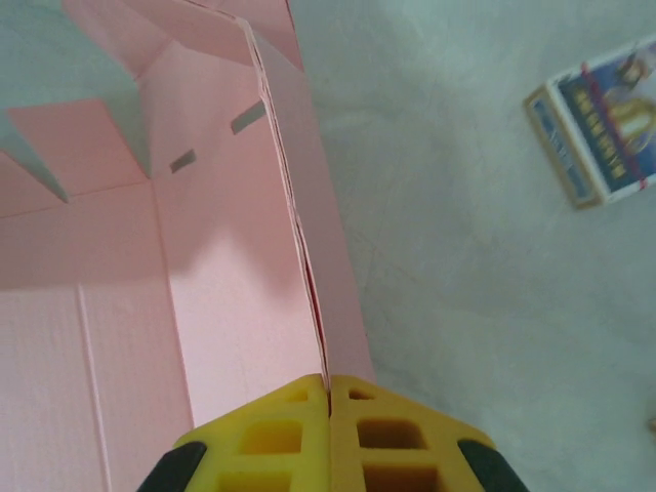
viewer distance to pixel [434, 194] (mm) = 187
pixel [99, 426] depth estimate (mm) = 173
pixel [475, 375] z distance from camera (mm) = 180
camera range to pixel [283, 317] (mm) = 158
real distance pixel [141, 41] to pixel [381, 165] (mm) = 121
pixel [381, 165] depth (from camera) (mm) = 187
